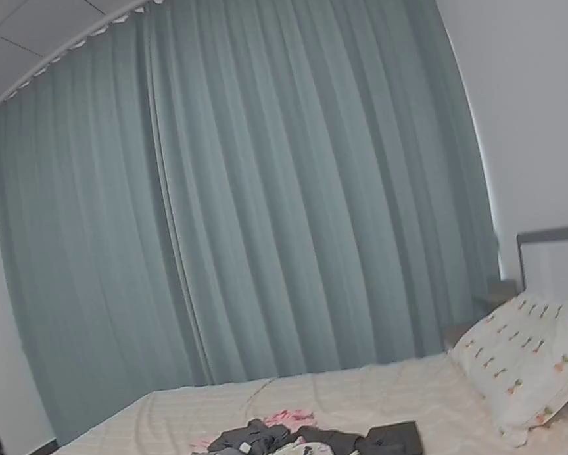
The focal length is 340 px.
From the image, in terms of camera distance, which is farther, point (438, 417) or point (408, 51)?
point (408, 51)

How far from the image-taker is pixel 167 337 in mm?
1939

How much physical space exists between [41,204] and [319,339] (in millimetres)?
2197

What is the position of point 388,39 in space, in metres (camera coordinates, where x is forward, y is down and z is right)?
(1.769, -1.040, 0.521)

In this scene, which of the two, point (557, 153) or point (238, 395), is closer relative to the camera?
point (557, 153)

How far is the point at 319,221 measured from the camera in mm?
1781

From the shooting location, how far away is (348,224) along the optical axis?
5.694 ft

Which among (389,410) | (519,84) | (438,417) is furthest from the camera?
(519,84)

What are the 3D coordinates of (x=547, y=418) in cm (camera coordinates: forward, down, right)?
(53.4, 38.4, 59.0)

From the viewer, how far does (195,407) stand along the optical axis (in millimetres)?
1307

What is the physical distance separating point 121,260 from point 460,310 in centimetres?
200.3

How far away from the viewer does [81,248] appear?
2156 mm

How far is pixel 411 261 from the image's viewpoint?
5.457ft

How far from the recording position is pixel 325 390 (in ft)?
3.88

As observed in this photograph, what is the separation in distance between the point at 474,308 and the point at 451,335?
0.22 meters

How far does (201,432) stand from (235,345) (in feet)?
2.62

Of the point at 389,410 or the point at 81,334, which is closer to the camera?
the point at 389,410

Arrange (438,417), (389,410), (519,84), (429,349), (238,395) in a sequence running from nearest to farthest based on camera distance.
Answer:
(438,417)
(389,410)
(519,84)
(238,395)
(429,349)

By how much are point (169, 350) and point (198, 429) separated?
0.95m

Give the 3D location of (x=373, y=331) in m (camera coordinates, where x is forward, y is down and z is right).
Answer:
(1.649, 0.518, 0.458)

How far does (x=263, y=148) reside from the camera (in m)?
1.89

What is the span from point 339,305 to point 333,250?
284 mm

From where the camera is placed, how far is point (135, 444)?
98.0 centimetres
